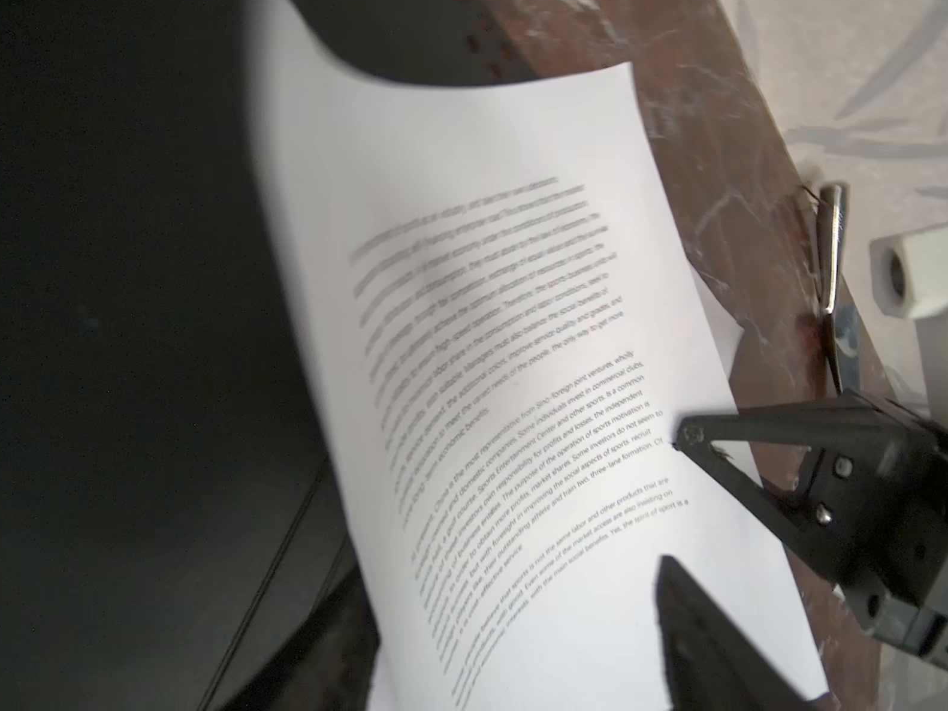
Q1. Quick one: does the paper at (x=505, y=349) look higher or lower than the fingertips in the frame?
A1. higher

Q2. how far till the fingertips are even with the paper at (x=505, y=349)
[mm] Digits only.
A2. 110

